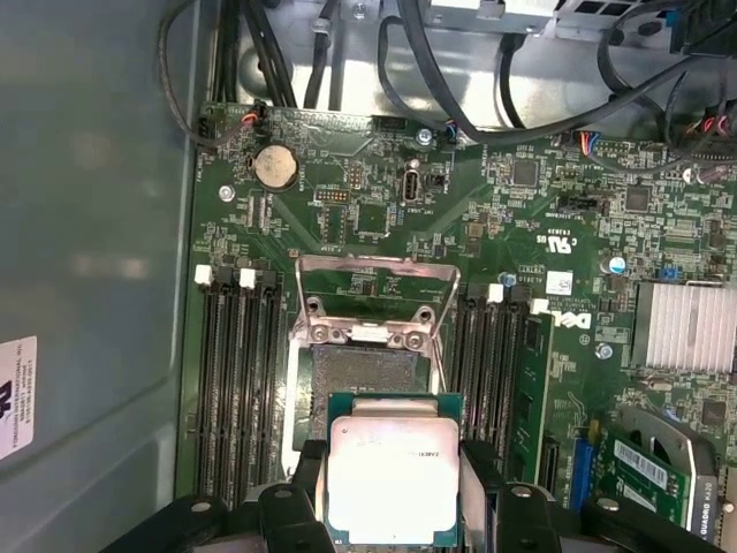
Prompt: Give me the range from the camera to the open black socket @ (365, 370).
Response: It's about 22.6cm away.

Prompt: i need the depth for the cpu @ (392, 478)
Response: It's 15.0cm away.

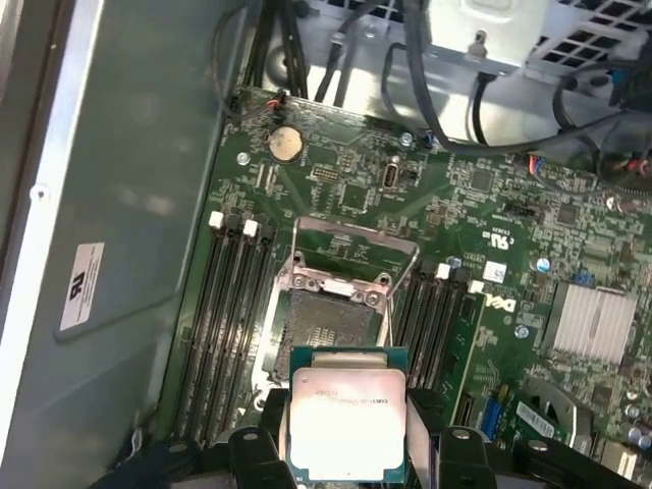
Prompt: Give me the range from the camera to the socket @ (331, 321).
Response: It's about 25.1cm away.

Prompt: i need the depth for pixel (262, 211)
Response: It's 25.3cm away.

